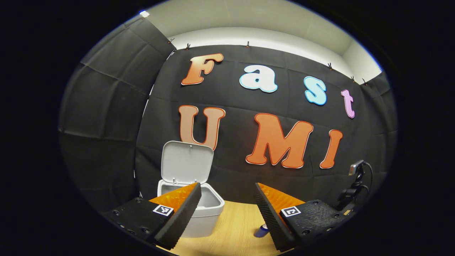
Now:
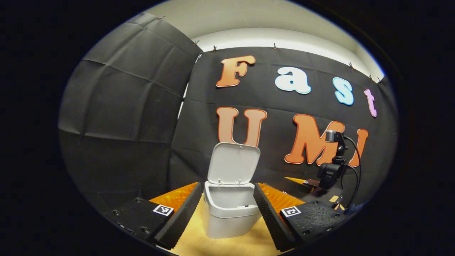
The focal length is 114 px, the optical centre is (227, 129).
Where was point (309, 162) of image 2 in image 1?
[273, 163]
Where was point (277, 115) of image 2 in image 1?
[238, 114]
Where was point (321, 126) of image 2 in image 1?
[285, 125]
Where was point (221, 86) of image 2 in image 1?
[185, 84]
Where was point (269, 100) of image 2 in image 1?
[232, 98]
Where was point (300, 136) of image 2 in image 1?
[262, 136]
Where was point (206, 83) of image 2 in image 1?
[172, 81]
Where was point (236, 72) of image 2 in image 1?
[202, 70]
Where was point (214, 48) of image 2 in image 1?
[188, 46]
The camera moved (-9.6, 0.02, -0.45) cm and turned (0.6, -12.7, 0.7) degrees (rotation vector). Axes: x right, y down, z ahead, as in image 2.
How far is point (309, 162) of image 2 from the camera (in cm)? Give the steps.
In image 1: (273, 163)
Lens distortion: too large to triangulate
Depth by eye ≈ 53.1 cm
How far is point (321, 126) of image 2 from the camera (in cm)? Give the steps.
In image 1: (285, 125)
Lens distortion: too large to triangulate
Depth by eye ≈ 50.3 cm
